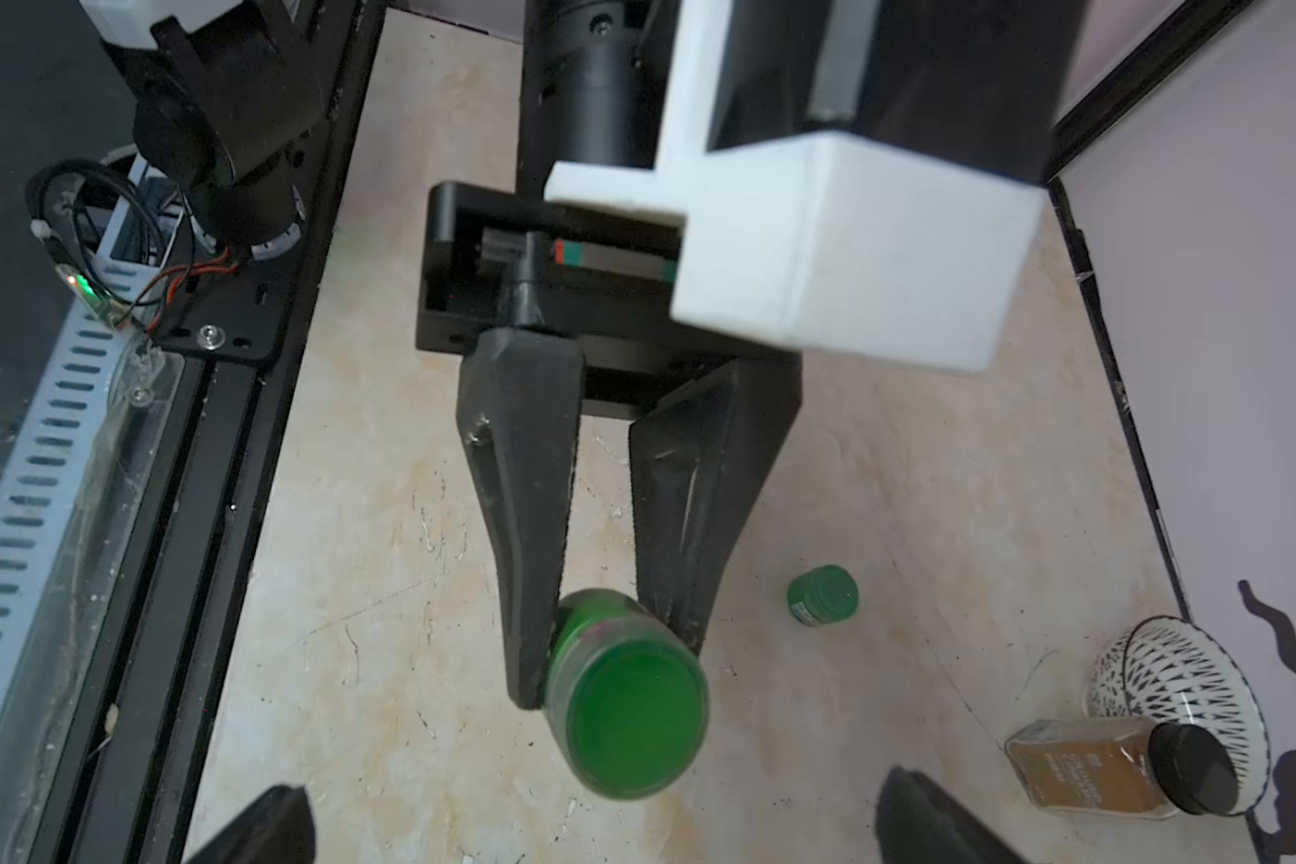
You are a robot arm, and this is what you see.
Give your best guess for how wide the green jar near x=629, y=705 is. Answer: 35 mm
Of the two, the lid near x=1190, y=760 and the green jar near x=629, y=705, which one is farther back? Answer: The lid
